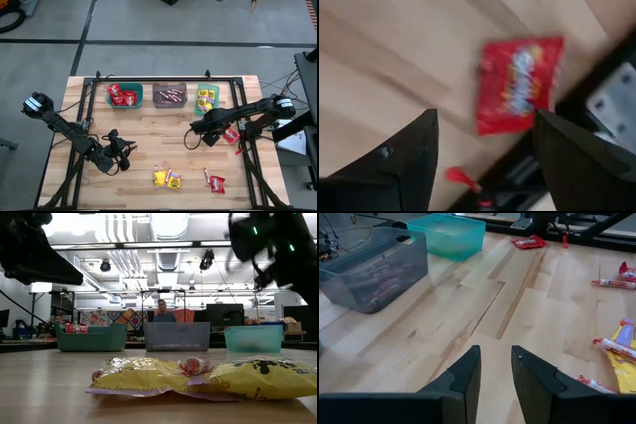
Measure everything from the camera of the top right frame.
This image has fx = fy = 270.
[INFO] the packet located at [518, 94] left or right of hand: Right.
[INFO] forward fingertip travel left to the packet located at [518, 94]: 0.102 meters.
